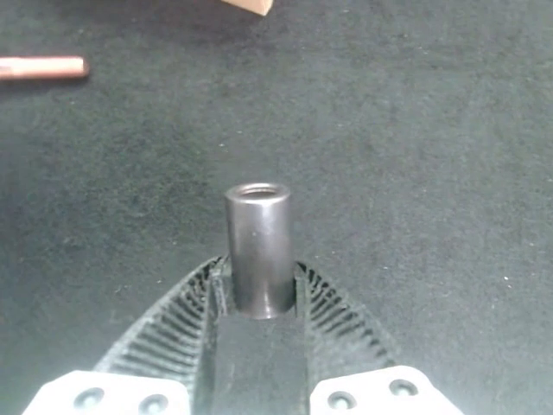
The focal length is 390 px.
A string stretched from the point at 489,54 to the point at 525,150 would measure 0.051 metres.
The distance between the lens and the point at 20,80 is 0.198 metres.
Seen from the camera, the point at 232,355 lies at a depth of 0.185 metres.
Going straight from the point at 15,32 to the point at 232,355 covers 0.196 metres.
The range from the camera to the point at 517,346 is 0.185 metres.
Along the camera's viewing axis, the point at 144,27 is 0.199 metres out.
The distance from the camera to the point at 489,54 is 0.196 metres.
